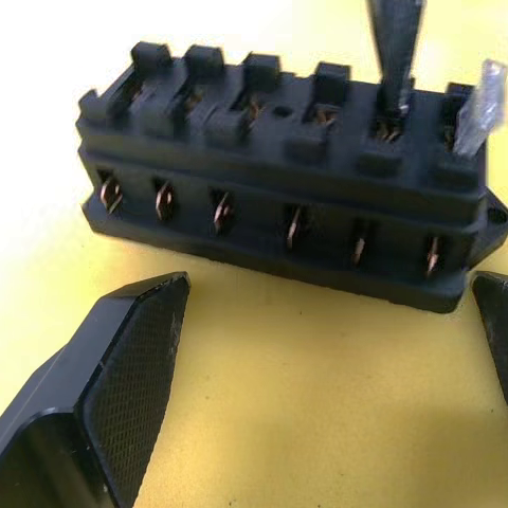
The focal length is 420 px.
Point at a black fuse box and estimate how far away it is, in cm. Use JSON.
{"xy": [255, 166], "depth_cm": 8.3}
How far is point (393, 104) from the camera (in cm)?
8.3
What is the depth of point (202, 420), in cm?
8.6
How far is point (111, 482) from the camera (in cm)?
6.2
